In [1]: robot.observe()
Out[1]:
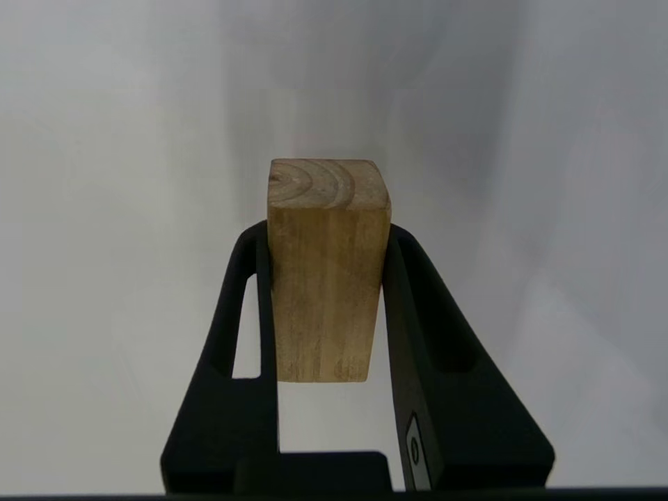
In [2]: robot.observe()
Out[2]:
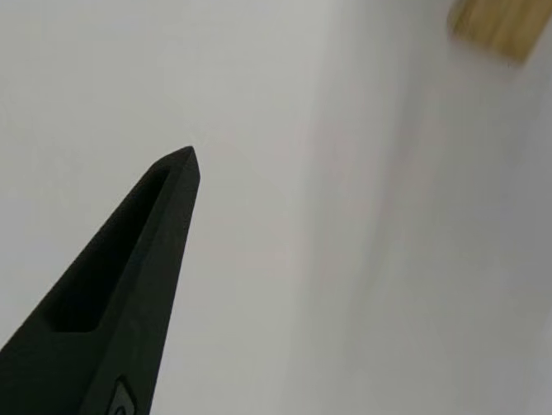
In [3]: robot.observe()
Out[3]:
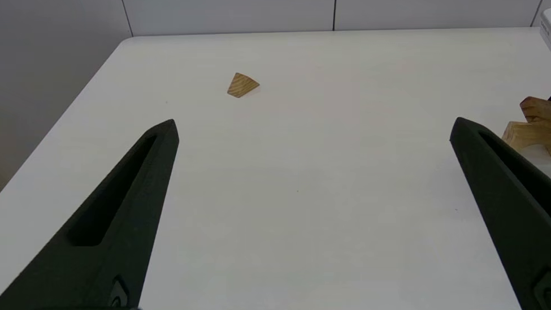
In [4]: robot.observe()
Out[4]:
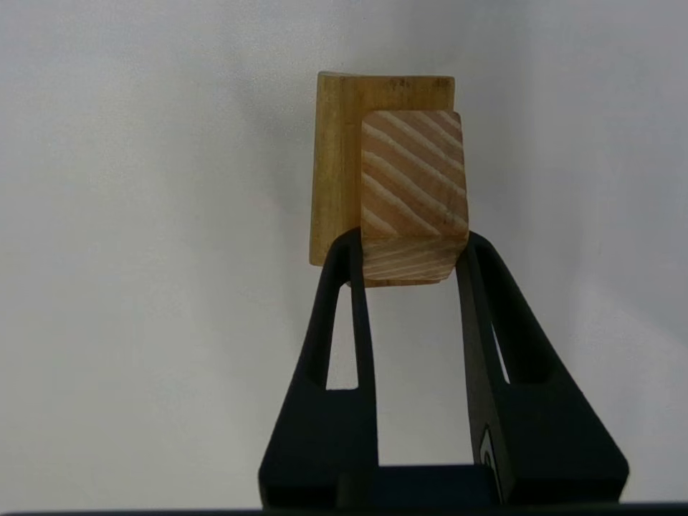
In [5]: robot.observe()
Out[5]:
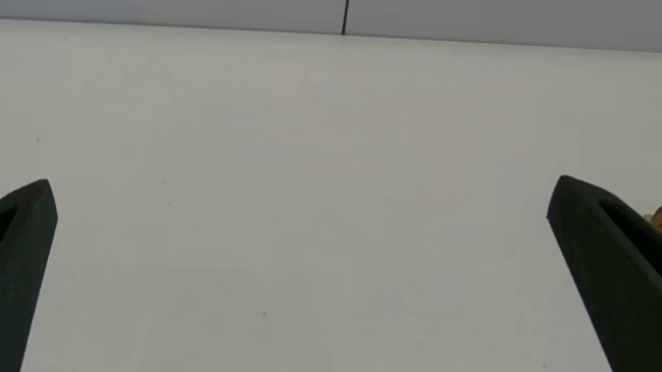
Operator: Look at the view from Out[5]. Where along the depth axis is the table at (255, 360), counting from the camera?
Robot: The camera is 14.0 inches from the table at (255, 360).
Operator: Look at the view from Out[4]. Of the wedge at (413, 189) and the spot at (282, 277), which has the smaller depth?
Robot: The wedge at (413, 189).
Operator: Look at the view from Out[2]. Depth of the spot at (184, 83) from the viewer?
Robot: 9.7 inches.
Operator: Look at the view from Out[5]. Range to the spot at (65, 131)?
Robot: It's about 20.5 inches away.
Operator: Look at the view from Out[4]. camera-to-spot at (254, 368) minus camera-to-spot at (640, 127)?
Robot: The spot at (254, 368) sits 1.7 inches further back.
